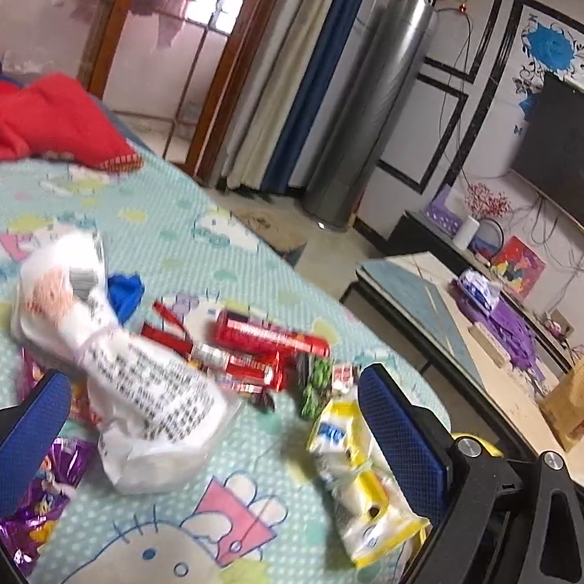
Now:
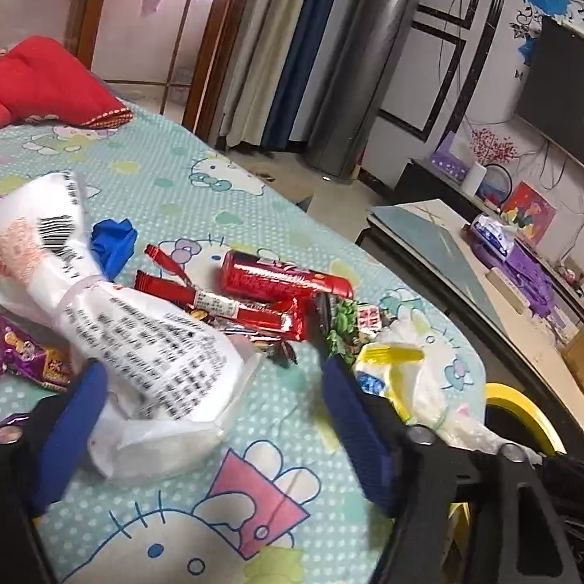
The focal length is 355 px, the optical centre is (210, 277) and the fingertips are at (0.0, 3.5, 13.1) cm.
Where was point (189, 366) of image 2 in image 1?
[186, 403]
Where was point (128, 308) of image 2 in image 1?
[141, 353]
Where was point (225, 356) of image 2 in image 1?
[213, 398]
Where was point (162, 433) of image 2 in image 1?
[160, 451]
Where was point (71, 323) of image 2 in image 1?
[93, 361]
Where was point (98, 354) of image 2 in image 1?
[115, 388]
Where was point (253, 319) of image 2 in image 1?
[240, 370]
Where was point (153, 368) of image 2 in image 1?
[158, 402]
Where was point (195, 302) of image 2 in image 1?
[192, 352]
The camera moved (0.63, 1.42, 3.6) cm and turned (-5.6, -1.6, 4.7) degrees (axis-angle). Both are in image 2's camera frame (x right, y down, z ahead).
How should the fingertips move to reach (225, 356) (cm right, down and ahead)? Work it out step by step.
Match in image 1: (213, 398)
Lens distortion: small
Without the rotation = (213, 398) rotated by (5.6, 1.6, -4.7) degrees = (231, 360)
Parallax in x = 231 - 225 = 6 px, too small to triangulate
Depth by eye ~ 13.0 cm
Right of the camera = (x - centre x) * depth / focal length = (225 - 210) * 13.0 / 355 = 0.5 cm
Down from the camera = (y - centre y) * depth / focal length = (356 - 277) * 13.0 / 355 = 2.9 cm
Offset = (right, down, depth) - fingertips = (0.5, 2.9, 13.0) - (0.0, 3.5, 13.1) = (0.5, -0.6, -0.1) cm
Between the fingers? yes
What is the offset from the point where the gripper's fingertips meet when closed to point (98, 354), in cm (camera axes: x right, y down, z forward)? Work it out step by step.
Match in image 1: (115, 388)
Lens distortion: small
Without the rotation = (115, 388) rotated by (5.6, 1.6, -4.7) degrees = (136, 357)
Parallax in x = 136 - 98 = 38 px
Pixels from centre = 136 - 210 = -74 px
Depth = (focal length * move right - pixels from centre * move ahead) / parallax = (355 * 0.63 - (-74) * 3.6) / 38 = (223.65 - (-266.4)) / 38 = 490.05 / 38 = 12.9 cm
Right of the camera ~ -4.3 cm
Down from the camera ~ 2.9 cm
Offset = (right, down, depth) - fingertips = (-4.3, 2.9, 12.9) - (0.0, 3.5, 13.1) = (-4.3, -0.6, -0.2) cm
Between the fingers? maybe
